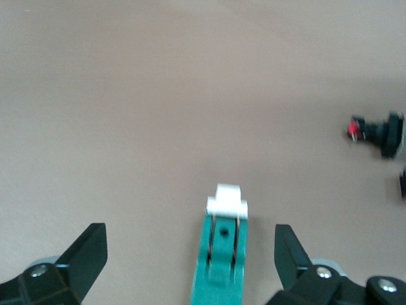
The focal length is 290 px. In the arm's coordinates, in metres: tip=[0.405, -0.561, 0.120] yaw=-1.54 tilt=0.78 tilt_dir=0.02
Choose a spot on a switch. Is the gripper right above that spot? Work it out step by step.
Switch: at (221, 263)
Where the gripper would land: (196, 280)
Gap right in the picture ≈ 0.021 m
Gap up in the picture ≈ 0.012 m
Picture right, in the arm's axes = (cos(yaw), sin(yaw)) = (cos(-1.54), sin(-1.54)) = (0.031, -1.000)
Picture up, in the arm's axes = (-sin(yaw), cos(yaw)) = (1.000, 0.031)
Move = gap right * picture right + gap up * picture up = 0.021 * (0.031, -1.000) + 0.012 * (1.000, 0.031) = (0.013, -0.021) m
Target = tip + move = (0.405, -0.561) + (0.013, -0.021) = (0.418, -0.582) m
Distance to move = sqrt(0.013^2 + (-0.021)^2) = 0.025 m
Lined up (within 0.02 m)? 0.025 >= 0.02, so no
